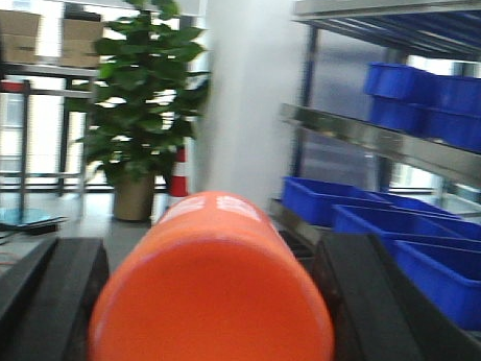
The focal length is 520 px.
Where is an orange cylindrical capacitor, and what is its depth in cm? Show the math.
Pixel: (212, 295)
Edge pixels: (100, 293), (319, 293)
Size in pixels = 319 − 100 = 219 px
Actual size ≈ 3.7 cm
Distance = focal length × actual size ÷ size in pixels = 520 × 3.7 ÷ 219 = 8.8 cm
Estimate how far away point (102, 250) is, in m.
0.102
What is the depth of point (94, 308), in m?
0.089
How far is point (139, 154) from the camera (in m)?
3.208
